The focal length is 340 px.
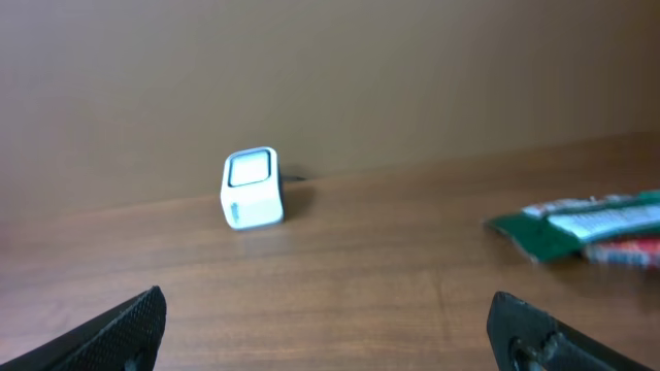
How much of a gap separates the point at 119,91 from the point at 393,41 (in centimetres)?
48.8

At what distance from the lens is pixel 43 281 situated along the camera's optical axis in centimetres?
49.4

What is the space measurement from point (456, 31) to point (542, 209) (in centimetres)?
30.8

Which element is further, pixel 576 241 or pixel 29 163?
pixel 29 163

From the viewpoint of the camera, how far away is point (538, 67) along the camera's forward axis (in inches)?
20.94

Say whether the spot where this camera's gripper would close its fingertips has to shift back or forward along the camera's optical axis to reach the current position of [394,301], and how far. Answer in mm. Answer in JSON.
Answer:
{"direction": "forward", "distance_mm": 241}

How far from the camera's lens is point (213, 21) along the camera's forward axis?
53.4cm

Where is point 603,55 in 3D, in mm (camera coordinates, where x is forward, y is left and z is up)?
(516, -431, 201)

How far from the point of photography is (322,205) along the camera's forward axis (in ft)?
1.786

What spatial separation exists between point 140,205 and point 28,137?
245mm

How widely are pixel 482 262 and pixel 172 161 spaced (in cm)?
56.9

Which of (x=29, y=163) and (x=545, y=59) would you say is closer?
(x=545, y=59)

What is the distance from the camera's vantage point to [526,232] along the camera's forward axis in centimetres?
34.1

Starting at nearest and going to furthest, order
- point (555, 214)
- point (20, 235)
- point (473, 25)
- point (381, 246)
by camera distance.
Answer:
point (555, 214) < point (381, 246) < point (473, 25) < point (20, 235)

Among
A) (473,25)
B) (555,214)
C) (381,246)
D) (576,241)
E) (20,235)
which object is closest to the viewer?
(576,241)

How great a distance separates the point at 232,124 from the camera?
61.1 cm

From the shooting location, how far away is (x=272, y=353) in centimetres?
30.7

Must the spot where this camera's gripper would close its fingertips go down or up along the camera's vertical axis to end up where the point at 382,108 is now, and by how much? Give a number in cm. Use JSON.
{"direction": "up", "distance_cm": 16.6}

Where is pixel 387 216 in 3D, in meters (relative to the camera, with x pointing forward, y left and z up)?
(0.477, -0.086, -0.046)

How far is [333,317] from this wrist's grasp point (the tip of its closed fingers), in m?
0.257

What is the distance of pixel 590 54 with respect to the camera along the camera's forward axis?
1.695ft

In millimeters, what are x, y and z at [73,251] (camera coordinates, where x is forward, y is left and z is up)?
(561, 429, -115)

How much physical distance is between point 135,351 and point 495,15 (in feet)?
1.961

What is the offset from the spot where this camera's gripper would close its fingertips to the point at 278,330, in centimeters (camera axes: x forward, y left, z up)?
(23.6, 4.7, -11.0)

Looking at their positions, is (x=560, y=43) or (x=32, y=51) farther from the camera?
(x=32, y=51)

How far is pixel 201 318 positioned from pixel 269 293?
0.077 metres

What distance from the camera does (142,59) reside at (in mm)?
569
